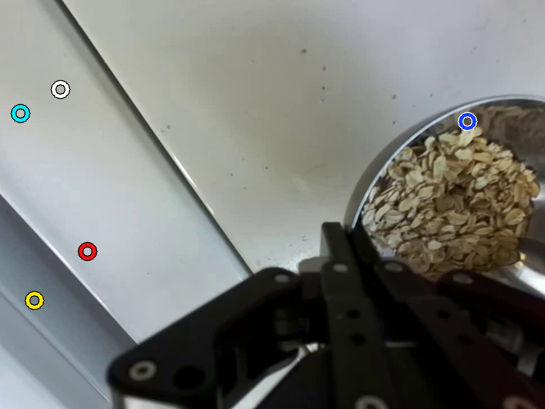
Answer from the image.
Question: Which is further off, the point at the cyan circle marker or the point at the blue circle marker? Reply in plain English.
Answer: The point at the cyan circle marker is deeper.

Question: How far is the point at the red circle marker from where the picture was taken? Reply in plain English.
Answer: About 241 mm.

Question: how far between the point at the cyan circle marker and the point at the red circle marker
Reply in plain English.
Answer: My estimate is 82 mm.

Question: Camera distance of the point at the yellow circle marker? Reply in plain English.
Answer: The camera is 274 mm from the point at the yellow circle marker.

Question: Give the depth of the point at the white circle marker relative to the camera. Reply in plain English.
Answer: Roughly 213 mm.

